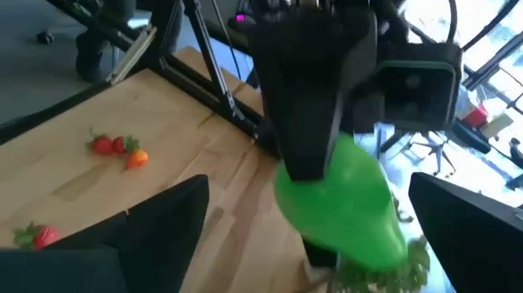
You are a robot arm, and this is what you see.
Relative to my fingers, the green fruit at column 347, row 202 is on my right.
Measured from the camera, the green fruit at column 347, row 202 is 10 cm away.
